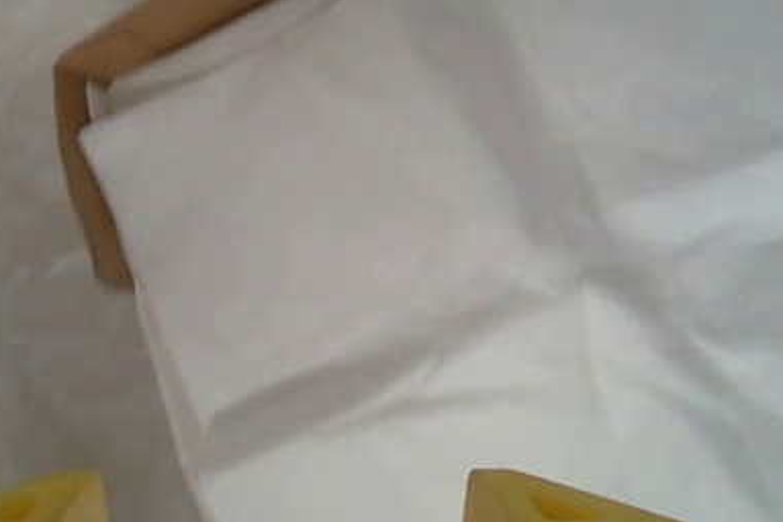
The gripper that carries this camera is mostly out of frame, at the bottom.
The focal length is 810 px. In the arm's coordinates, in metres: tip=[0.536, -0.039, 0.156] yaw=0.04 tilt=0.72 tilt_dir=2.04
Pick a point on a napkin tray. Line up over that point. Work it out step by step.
Napkin tray: pixel (93, 187)
Going straight down, the gripper lands at: (425, 437)
Offset right in the image ≈ -0.085 m
Offset up in the image ≈ 0.062 m
Image right, in the arm's axes = (cos(yaw), sin(yaw)) = (cos(0.04), sin(0.04)) = (0.999, 0.040)
Image up, in the arm's axes = (-sin(yaw), cos(yaw)) = (-0.040, 0.999)
Move = offset right × image right + offset up × image up = -0.085 × (0.999, 0.040) + 0.062 × (-0.040, 0.999) = (-0.087, 0.059) m
New position = tip + move = (0.536, -0.039) + (-0.087, 0.059) = (0.449, 0.020) m
Distance to move = √((-0.087)² + 0.059²) = 0.105 m
Already lined up (within 0.02 m)? 0.105 ≥ 0.02, so no
